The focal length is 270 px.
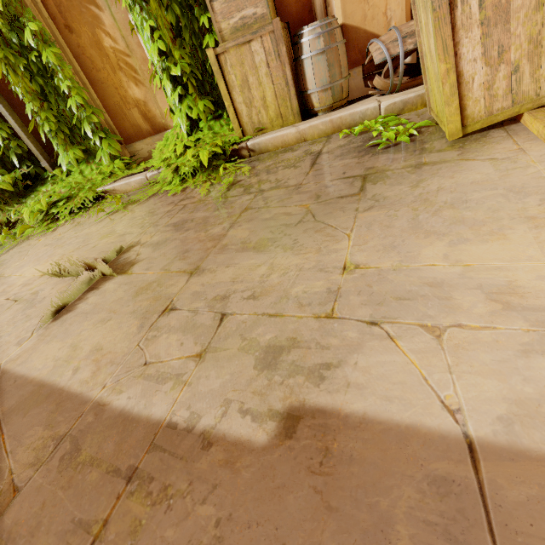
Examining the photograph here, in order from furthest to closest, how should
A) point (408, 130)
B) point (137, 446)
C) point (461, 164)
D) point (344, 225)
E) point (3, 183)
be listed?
point (3, 183)
point (408, 130)
point (461, 164)
point (344, 225)
point (137, 446)

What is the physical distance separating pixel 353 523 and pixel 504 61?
2.39 meters

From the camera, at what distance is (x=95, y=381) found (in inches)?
45.0

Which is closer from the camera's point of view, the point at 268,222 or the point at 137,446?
the point at 137,446

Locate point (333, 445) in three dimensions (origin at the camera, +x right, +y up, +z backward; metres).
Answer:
(0.16, -0.44, -0.70)

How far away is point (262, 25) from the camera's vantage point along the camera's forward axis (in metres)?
3.00

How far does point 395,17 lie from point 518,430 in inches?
157

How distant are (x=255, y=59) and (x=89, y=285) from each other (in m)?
2.88

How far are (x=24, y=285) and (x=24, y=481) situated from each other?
1958 mm

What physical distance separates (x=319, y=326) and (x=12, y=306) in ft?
7.59

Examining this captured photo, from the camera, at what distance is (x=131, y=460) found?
32.7 inches

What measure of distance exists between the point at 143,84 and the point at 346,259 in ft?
14.9

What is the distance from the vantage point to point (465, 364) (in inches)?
29.6

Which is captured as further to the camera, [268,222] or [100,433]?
[268,222]

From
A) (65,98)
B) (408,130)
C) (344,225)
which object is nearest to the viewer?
(344,225)

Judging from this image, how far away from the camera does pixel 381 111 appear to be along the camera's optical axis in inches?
109

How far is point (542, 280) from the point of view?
0.88m

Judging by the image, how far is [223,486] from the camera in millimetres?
703

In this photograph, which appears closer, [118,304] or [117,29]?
[118,304]

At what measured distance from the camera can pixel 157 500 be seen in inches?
28.5

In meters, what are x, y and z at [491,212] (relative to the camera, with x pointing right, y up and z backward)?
(0.97, 0.27, -1.21)

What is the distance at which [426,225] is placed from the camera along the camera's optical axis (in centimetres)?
128

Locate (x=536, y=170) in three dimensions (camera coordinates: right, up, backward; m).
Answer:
(1.30, 0.50, -1.34)
